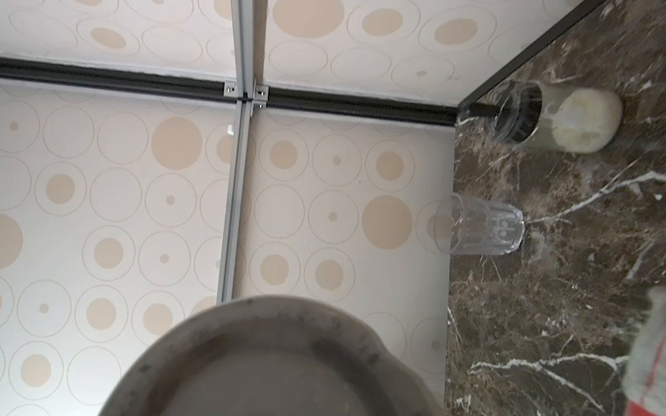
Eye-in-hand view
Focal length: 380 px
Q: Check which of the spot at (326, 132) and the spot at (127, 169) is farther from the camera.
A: the spot at (326, 132)
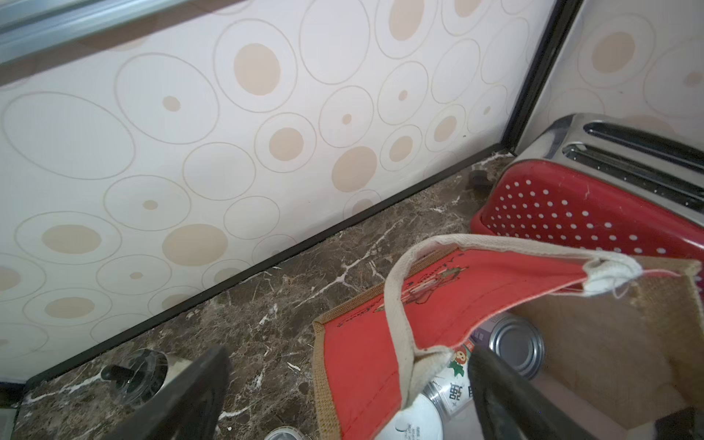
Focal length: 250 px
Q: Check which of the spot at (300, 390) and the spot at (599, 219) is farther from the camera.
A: the spot at (300, 390)
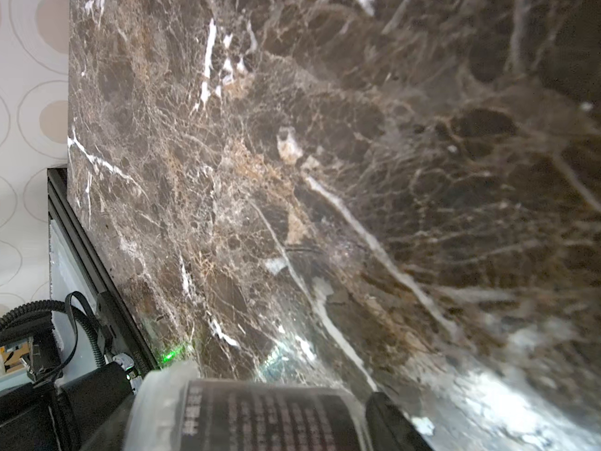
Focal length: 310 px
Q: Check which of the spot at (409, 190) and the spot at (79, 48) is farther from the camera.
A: the spot at (79, 48)
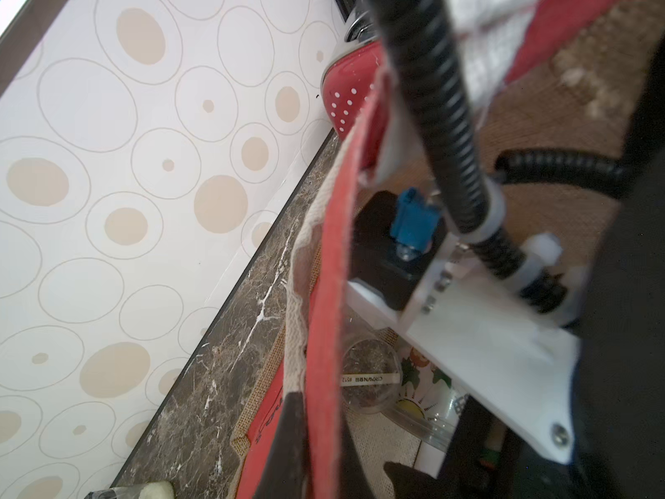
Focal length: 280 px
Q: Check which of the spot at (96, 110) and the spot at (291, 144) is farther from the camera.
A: the spot at (291, 144)
